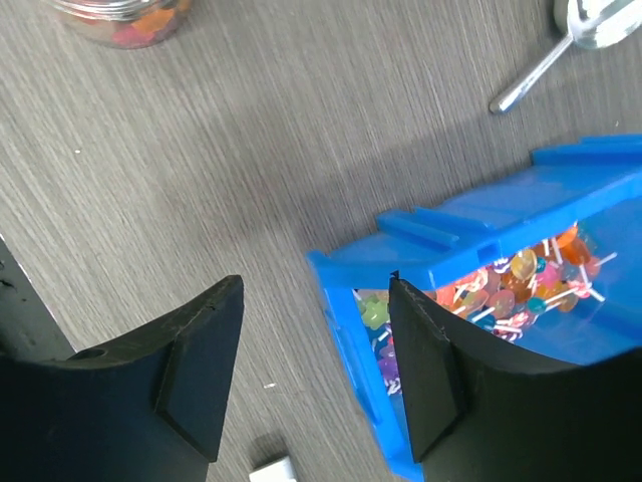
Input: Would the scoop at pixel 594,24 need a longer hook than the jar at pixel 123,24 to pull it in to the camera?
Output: Yes.
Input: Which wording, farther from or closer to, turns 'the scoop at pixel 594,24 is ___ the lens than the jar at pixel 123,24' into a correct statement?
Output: Farther from.
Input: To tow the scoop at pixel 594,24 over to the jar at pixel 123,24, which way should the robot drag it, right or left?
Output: Left.
